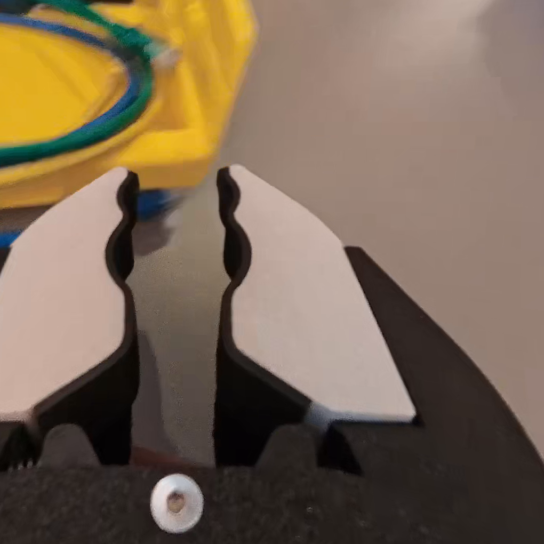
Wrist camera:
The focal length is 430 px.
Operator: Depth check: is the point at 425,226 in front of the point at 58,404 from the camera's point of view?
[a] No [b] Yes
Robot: a
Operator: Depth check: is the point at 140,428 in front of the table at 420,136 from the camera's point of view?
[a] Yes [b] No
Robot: a
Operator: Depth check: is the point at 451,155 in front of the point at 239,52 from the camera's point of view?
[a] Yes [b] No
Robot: b
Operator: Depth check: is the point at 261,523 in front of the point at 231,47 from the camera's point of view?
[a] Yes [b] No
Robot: a
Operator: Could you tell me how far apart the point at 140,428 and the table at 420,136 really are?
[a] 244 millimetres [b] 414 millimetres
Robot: a
